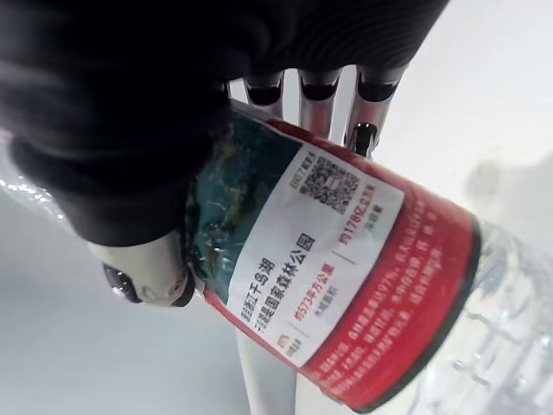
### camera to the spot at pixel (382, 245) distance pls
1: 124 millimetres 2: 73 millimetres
2: 73 millimetres

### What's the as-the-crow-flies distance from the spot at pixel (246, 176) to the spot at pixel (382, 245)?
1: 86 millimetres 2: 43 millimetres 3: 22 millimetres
2: 43 millimetres

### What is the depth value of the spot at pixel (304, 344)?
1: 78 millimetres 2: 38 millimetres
1: 78 millimetres

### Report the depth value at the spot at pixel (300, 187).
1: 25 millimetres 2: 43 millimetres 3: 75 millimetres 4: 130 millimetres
3: 75 millimetres

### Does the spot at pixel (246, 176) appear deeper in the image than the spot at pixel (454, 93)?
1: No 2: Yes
1: No

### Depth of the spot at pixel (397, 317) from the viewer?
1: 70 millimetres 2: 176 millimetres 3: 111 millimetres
1: 70 millimetres

